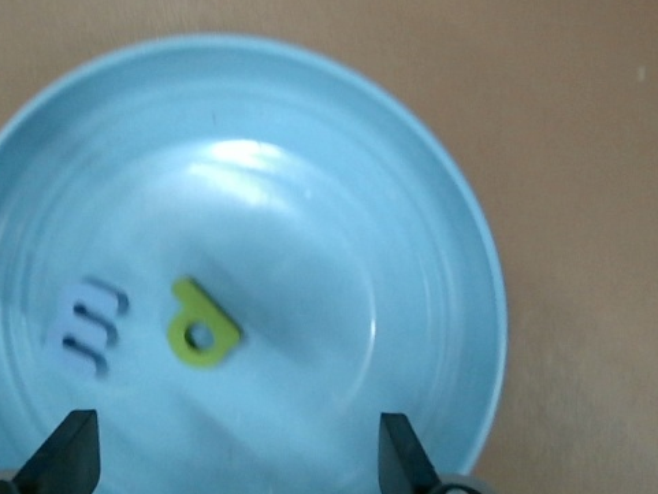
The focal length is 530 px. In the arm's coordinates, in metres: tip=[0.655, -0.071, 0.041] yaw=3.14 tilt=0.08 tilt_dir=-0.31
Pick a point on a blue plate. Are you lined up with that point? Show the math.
Blue plate: at (231, 166)
Spot straight below the gripper: (253, 400)
Error right in the image ~ -0.005 m
Error up in the image ~ 0.090 m
Image right, in the arm's axes = (cos(yaw), sin(yaw)) = (cos(3.14), sin(3.14)) = (-1.000, 0.002)
Image up, in the arm's axes = (-sin(yaw), cos(yaw)) = (-0.002, -1.000)
Move = error right * image right + error up * image up = -0.005 * (-1.000, 0.002) + 0.090 * (-0.002, -1.000) = (0.005, -0.090) m
Goal = tip + move = (0.655, -0.071) + (0.005, -0.090) = (0.660, -0.161) m
Distance to move = sqrt(0.005**2 + (-0.090)**2) = 0.090 m
Lined up (within 0.02 m)? 0.090 >= 0.02, so no
